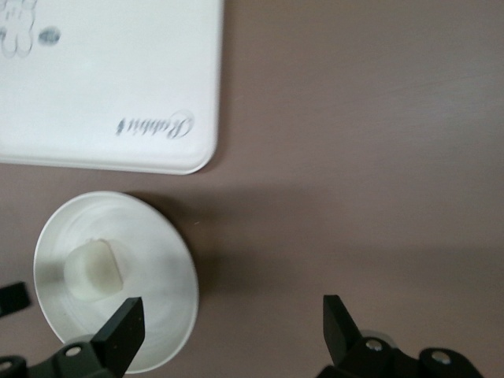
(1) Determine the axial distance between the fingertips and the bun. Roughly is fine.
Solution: About 15cm
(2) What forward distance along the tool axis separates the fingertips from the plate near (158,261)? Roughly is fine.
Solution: About 15cm
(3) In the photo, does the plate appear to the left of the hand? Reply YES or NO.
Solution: YES
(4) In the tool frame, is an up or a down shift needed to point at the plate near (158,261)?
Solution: Down
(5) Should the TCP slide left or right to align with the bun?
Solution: Left
